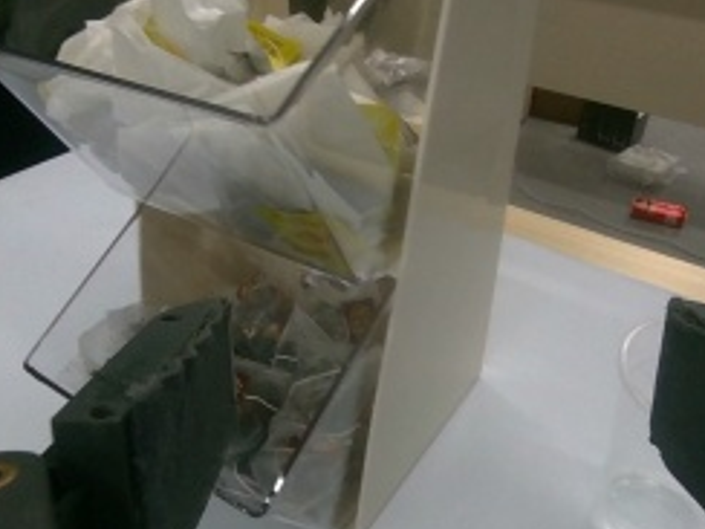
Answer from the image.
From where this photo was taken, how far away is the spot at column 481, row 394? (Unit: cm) Around 33.8 cm
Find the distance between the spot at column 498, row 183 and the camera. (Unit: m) Around 0.266 m
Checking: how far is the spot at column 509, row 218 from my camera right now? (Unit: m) Around 0.517 m
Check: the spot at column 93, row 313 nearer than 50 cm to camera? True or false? True
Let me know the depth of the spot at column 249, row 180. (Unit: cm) Around 17.4 cm
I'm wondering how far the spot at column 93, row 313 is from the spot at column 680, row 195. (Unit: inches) Around 73.1 in
